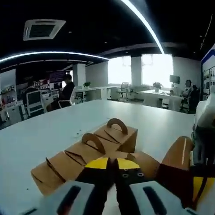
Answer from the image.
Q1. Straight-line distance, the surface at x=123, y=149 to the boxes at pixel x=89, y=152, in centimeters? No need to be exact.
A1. 9 centimeters.

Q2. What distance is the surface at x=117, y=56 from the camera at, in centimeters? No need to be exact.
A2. 449 centimeters.

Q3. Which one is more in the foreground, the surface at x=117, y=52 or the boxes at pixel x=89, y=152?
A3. The boxes at pixel x=89, y=152.

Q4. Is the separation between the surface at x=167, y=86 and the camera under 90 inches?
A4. No.

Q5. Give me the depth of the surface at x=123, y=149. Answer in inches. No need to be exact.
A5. 9 inches.

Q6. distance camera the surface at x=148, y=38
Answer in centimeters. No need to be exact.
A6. 252 centimeters.

